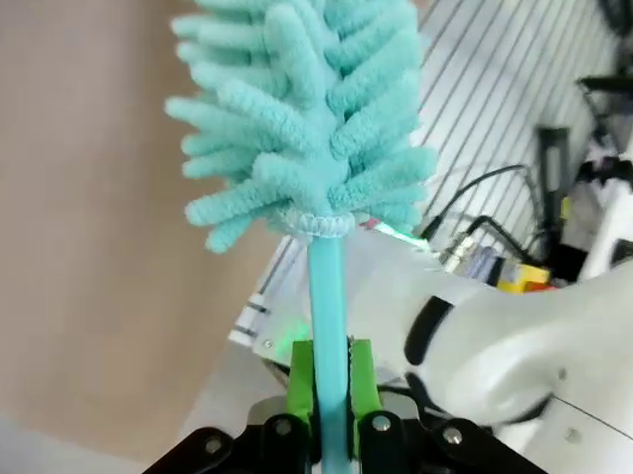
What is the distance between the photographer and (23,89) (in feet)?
0.670

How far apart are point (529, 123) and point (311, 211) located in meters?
0.634

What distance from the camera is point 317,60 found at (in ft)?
0.321

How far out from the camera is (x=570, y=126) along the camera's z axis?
671mm

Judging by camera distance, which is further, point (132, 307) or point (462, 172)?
point (462, 172)

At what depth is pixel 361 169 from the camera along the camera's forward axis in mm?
110

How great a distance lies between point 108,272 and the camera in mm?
252

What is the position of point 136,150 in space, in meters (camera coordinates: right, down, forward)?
(-0.109, -0.053, 0.246)

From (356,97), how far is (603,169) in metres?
0.748

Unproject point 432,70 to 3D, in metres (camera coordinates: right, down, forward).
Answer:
(0.144, -0.213, 0.512)

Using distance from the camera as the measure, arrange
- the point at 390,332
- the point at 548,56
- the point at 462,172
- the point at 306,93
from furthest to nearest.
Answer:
1. the point at 548,56
2. the point at 462,172
3. the point at 390,332
4. the point at 306,93

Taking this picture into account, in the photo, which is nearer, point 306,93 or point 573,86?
point 306,93

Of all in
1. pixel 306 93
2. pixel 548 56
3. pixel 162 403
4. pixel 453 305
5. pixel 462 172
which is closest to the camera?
pixel 306 93

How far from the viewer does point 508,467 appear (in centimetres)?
8.4

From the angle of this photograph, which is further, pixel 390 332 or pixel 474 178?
pixel 474 178

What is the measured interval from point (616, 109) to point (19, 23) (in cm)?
85.9

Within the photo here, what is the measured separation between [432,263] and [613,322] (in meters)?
0.198

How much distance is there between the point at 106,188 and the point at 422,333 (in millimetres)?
253

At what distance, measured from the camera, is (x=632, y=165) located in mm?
623

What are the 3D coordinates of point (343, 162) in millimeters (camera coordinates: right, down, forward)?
(7, -19, 108)

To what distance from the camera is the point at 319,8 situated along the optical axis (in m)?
0.100

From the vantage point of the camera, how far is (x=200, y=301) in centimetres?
28.6

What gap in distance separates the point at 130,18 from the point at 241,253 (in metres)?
0.171
